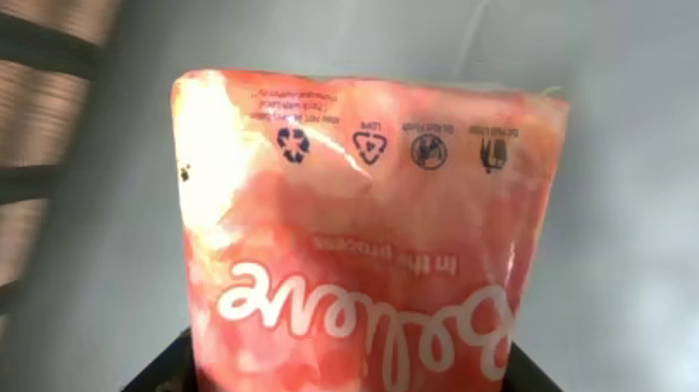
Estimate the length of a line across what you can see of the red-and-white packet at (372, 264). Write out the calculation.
Physical size ≈ 4.3 cm
Endpoints: (186, 264), (529, 264)
Size in pixels = 529 − 186 = 343 px
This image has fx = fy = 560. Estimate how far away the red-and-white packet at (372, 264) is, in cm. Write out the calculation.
Depth = focal length × physical size / size in pixels = 560 × 4.3 / 343 = 7.0 cm
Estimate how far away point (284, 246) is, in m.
0.068
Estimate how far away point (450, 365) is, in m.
0.068
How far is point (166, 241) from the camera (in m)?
0.171
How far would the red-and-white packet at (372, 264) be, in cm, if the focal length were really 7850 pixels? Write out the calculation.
Depth = focal length × physical size / size in pixels = 7850 × 4.3 / 343 = 98.4 cm
